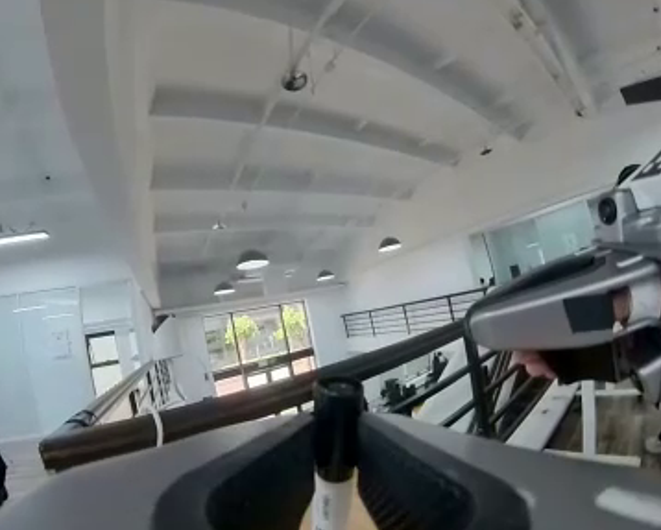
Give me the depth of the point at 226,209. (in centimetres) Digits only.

487.2

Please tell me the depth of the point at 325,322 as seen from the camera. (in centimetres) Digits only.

593.9

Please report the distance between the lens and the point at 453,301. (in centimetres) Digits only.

521.2

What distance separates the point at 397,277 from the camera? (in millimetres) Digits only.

5857

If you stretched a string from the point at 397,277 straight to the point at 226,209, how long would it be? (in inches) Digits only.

146.2

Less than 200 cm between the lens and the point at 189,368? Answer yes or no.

No

